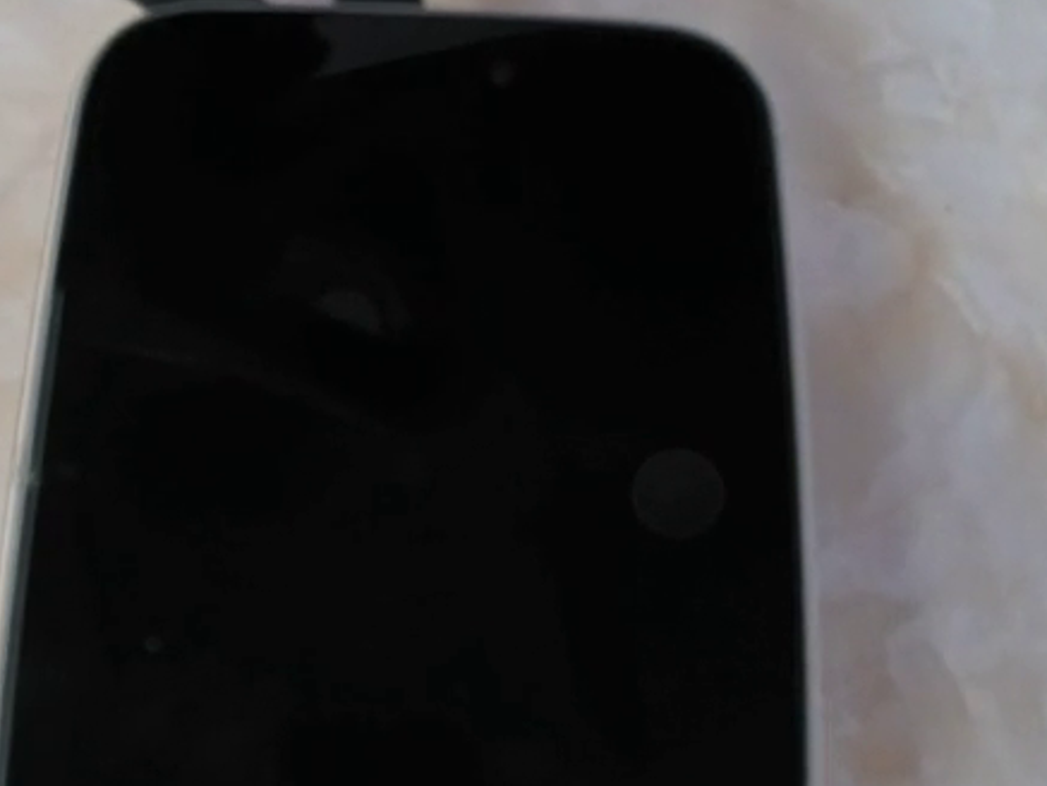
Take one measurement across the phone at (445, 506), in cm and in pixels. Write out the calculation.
Real size ≈ 6.8 cm
Edges: (17, 506), (799, 506)
Apparent size = 799 − 17 = 782 px
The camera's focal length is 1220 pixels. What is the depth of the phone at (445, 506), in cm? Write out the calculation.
Distance = focal length × real size / apparent size = 1220 × 6.8 / 782 = 10.6 cm
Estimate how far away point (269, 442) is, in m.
0.11
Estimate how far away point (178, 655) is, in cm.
10.0
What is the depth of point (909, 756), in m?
0.18
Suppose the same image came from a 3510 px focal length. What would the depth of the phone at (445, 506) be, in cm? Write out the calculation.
Distance = focal length × real size / apparent size = 3510 × 6.8 / 782 = 30.5 cm
